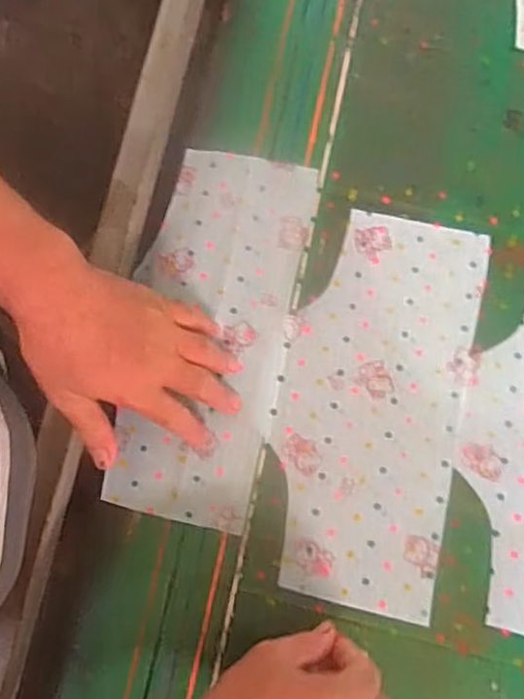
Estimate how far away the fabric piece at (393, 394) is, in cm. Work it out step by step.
Opposite edges: (401, 219), (337, 606)
Real span ≈ 32.4 cm
Apparent span = √((401 - 337)² + (606 - 219)²) = 392 px
Focal length ≈ 670 px
Distance = focal length × real span / apparent span = 670 × 32.4 / 392 = 55.4 cm
